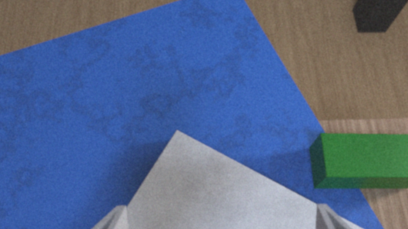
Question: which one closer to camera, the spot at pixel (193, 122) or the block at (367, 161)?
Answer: the block at (367, 161)

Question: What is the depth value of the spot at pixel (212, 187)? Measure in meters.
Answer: 0.357m

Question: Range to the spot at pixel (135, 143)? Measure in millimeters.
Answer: 401mm

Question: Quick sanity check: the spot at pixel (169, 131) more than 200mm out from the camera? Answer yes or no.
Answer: yes

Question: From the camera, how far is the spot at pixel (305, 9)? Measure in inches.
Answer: 66.4in

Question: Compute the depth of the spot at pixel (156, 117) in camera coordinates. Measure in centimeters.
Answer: 41.4cm

